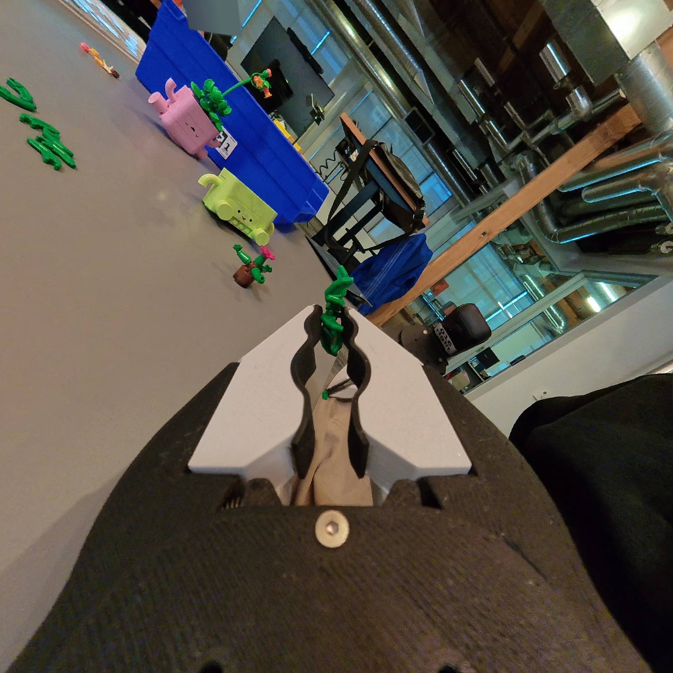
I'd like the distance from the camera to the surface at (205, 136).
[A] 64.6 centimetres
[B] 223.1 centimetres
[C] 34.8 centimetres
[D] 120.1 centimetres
C
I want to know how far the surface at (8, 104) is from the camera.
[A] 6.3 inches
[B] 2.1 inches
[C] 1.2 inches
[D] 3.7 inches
A
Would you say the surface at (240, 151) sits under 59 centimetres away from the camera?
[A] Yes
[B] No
A
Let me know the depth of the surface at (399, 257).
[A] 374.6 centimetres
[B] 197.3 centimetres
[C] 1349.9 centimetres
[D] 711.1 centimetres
B
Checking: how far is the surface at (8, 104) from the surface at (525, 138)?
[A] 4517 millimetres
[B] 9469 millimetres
A
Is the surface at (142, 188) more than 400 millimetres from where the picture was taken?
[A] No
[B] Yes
A
